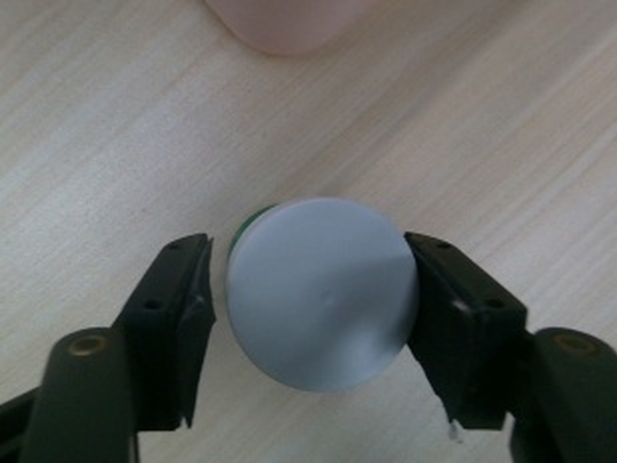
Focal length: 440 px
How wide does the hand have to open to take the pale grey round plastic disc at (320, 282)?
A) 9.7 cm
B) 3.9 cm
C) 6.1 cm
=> B)
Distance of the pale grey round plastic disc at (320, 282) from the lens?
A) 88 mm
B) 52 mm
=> A)
